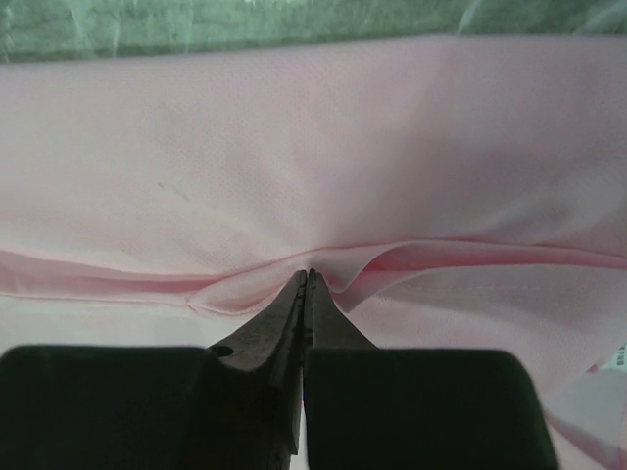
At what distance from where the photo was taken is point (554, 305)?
0.148 meters

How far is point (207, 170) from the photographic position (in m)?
0.137

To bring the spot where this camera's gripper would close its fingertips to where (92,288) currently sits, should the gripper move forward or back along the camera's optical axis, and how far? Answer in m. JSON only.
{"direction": "forward", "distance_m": 0.022}

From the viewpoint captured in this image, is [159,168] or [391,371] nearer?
[391,371]

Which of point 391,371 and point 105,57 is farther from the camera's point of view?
point 105,57

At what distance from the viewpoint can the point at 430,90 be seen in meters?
0.116

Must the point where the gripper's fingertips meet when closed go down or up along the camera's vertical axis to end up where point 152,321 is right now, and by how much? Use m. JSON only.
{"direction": "down", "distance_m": 0.023}

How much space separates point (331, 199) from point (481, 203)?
0.170 ft

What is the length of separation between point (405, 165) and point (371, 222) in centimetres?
2.5

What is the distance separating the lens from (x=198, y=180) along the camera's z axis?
13.9 centimetres

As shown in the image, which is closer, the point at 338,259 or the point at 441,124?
the point at 441,124

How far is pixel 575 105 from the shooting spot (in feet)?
0.367

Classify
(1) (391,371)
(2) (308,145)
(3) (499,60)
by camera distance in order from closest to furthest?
(1) (391,371), (3) (499,60), (2) (308,145)

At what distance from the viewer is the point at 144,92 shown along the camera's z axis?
0.126 m

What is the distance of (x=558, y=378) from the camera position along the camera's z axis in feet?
0.537

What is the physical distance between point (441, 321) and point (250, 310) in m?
0.082

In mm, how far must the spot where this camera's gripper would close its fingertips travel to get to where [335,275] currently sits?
11

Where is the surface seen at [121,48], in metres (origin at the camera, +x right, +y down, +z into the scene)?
(-0.065, -0.061, 0.125)

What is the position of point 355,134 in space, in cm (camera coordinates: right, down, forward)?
(1.1, -3.2, 12.7)

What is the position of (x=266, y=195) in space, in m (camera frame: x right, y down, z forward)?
(-0.020, -0.014, 0.140)

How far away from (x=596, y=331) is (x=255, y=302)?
13.8 centimetres

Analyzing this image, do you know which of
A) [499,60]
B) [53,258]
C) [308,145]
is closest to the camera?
[499,60]

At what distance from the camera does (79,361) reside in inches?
1.31

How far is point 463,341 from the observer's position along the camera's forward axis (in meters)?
0.164

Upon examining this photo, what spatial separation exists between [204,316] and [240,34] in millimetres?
118

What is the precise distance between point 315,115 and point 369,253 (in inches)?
2.12

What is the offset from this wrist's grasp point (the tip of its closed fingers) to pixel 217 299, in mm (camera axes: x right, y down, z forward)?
(-40, 10, 18)
